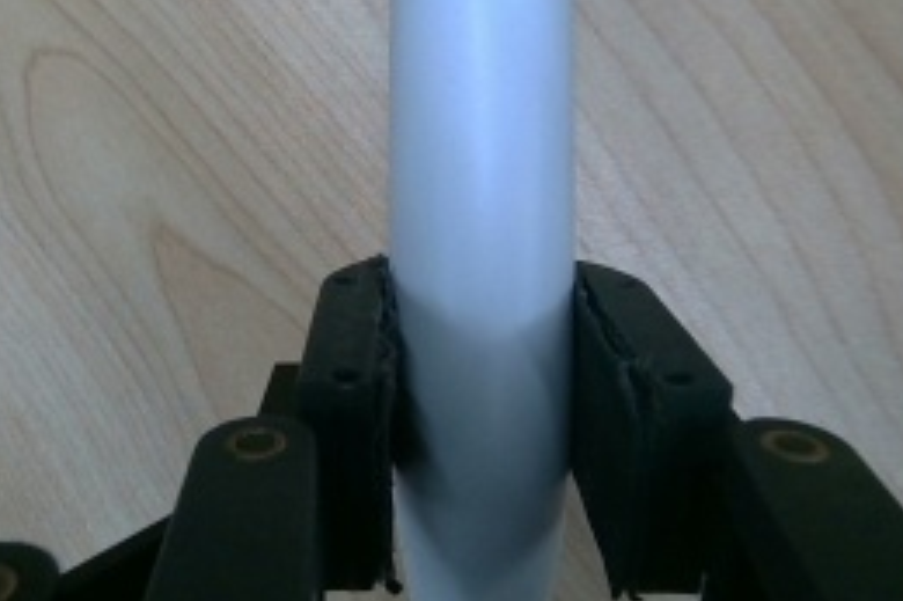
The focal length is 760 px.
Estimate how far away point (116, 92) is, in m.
0.141
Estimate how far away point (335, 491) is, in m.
0.075
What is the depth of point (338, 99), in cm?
13.6
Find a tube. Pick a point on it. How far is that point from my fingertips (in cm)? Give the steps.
Where the fingertips would meet: pixel (471, 318), depth ~ 11.2 cm
Tube: pixel (484, 119), depth ~ 8.6 cm
Forward = object depth - fingertip depth = 8.6 - 11.2 = -2.6 cm
Right of the fingertips ~ -0.1 cm
Down from the fingertips ~ -2.4 cm
Straight-line distance = sqrt(forward**2 + right**2 + down**2) = sqrt((-2.6)**2 + (-0.1)**2 + (-2.4)**2) = 3.5 cm
